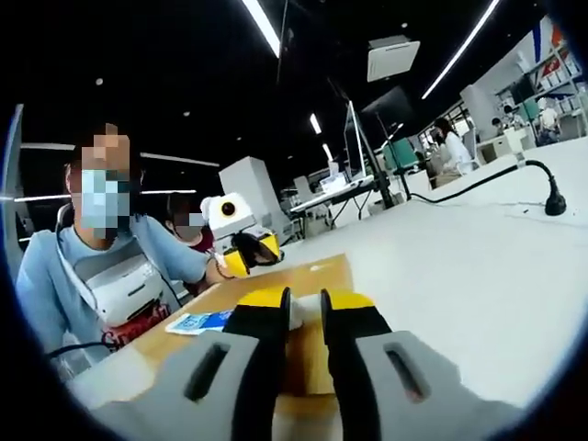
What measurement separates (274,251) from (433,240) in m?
0.218

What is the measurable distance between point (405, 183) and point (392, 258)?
169.9cm

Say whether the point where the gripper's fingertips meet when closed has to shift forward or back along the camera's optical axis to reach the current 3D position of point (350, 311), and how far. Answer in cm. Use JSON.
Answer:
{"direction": "back", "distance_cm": 5.0}

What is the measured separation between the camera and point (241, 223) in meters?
0.292

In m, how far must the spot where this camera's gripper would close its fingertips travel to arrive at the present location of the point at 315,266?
0.126

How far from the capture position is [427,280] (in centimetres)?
15.0

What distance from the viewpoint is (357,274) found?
0.793 ft

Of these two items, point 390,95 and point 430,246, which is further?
point 390,95

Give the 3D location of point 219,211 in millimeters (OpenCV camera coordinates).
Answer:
(-130, 11, 285)

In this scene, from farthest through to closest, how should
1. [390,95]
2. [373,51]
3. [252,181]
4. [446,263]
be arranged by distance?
[252,181] → [373,51] → [390,95] → [446,263]

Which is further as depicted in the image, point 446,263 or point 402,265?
point 402,265

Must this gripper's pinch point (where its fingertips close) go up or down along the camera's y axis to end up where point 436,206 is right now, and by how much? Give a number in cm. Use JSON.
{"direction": "up", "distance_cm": 5.1}

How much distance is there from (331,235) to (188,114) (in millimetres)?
3415

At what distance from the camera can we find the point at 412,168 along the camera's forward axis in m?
1.749

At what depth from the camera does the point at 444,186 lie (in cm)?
54.9

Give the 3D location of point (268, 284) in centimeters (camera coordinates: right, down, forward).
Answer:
(-4.4, 10.5, 23.9)

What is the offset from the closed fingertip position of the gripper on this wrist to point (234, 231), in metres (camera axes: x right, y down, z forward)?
(-0.116, -0.014, 0.160)

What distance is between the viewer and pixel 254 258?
293 millimetres

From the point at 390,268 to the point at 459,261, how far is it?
8.9cm

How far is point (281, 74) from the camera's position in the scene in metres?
0.866

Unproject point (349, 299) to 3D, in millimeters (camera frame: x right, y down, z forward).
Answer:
(24, 49, 90)

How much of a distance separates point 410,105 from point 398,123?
23.7cm

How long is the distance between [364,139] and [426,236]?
43.1 cm

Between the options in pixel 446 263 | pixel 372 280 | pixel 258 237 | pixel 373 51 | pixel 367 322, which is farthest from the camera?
pixel 373 51

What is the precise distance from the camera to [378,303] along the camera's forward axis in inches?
6.10

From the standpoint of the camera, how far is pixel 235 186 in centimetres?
520.0
